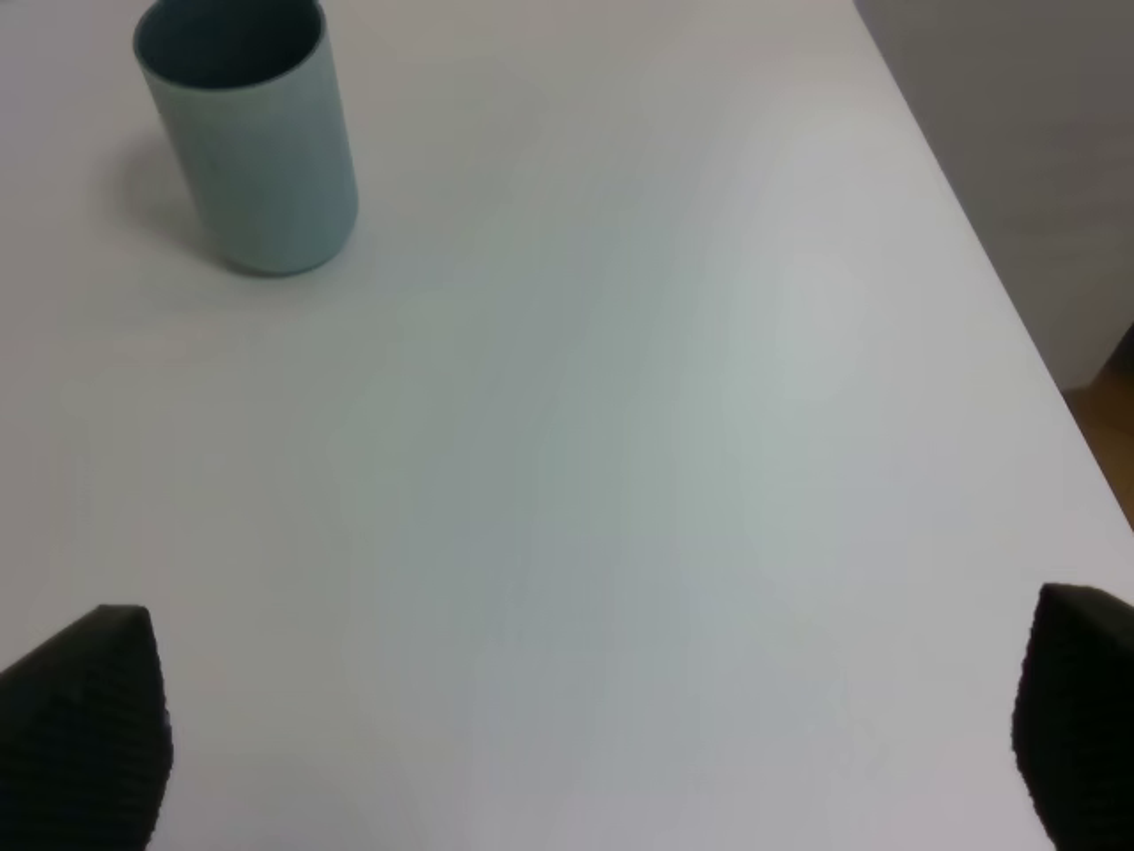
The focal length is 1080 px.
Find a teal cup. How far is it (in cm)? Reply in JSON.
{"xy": [238, 71], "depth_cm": 44.8}
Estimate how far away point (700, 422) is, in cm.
43.7
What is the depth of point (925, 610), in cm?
38.8
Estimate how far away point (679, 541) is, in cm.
40.1
